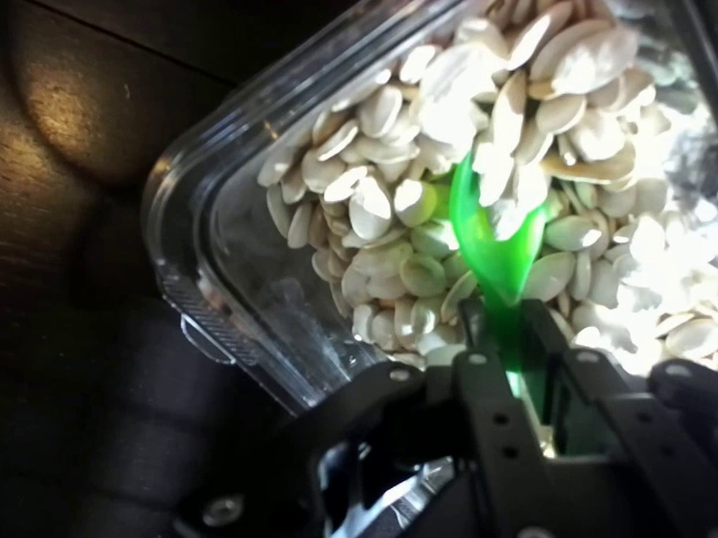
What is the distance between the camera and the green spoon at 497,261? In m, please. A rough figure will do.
About 0.15 m.

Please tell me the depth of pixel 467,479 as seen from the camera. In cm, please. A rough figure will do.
The depth is 9 cm.

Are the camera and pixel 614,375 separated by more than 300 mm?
No.

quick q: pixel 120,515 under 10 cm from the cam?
No.

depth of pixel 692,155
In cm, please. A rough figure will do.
Close to 14 cm.

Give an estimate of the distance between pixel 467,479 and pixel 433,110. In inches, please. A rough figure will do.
Roughly 3 in.

